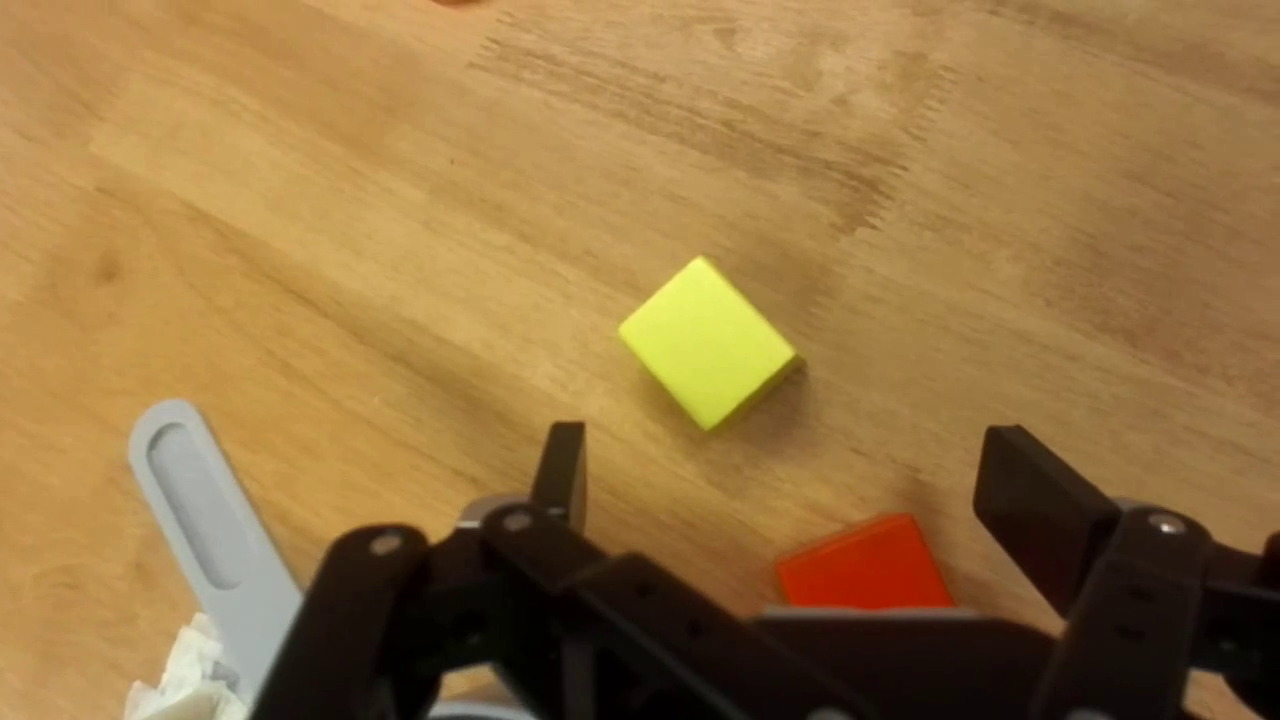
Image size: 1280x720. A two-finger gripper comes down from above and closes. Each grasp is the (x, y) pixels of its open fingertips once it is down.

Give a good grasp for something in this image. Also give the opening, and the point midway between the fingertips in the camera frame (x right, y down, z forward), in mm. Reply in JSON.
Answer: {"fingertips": [[639, 426], [780, 293]], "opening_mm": 51, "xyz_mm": [18, -1, 194]}

